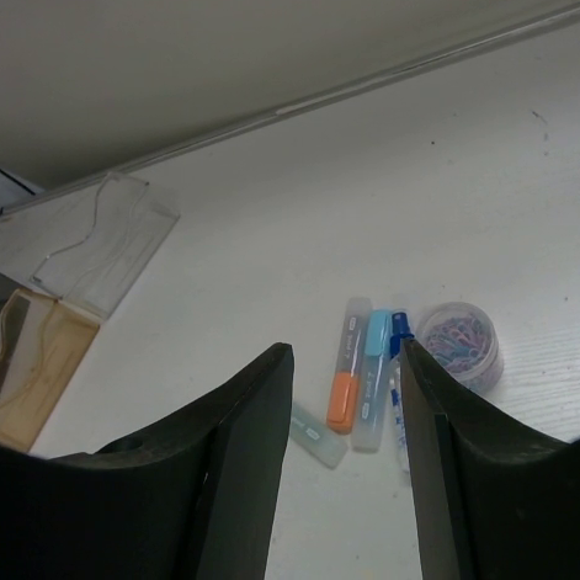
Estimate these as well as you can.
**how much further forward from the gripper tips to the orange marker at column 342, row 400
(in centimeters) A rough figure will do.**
10

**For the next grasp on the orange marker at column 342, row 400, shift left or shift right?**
left

